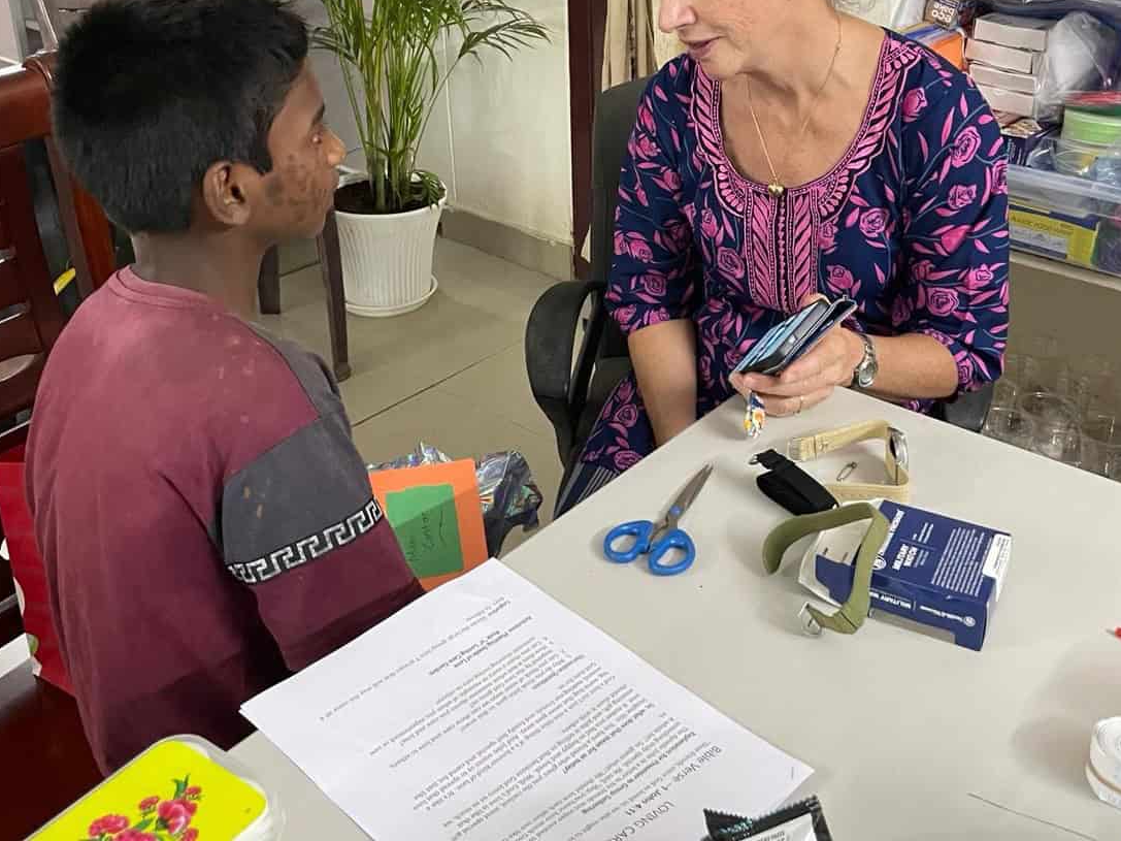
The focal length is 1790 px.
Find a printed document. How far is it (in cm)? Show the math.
Location: (516, 729)
Endpoints: (249, 704), (808, 768)
Apparent size = sqrt((808 - 249)**2 + (768 - 704)**2) = 563 px
Physical size ~ 32.7 cm
Distance = focal length * physical size / apparent size = 1790 * 32.7 / 563 = 104.0 cm
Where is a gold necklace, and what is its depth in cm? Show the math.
Location: (805, 125)
Endpoints: (768, 191), (839, 18)
Apparent size = sqrt((839 - 768)**2 + (191 - 18)**2) = 187 px
Physical size ~ 15.4 cm
Distance = focal length * physical size / apparent size = 1790 * 15.4 / 187 = 147.4 cm
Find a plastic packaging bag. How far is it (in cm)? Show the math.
Location: (494, 489)
Endpoints: (407, 452), (539, 514)
Apparent size = sqrt((539 - 407)**2 + (514 - 452)**2) = 146 px
Physical size ~ 12.1 cm
Distance = focal length * physical size / apparent size = 1790 * 12.1 / 146 = 148.3 cm
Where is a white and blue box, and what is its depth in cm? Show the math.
Location: (930, 571)
Endpoints: (814, 556), (1001, 581)
Apparent size = sqrt((1001 - 814)**2 + (581 - 556)**2) = 189 px
Physical size ~ 11.8 cm
Distance = focal length * physical size / apparent size = 1790 * 11.8 / 189 = 111.8 cm
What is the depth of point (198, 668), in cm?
114.3
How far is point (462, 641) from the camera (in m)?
1.095
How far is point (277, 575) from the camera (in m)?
1.093
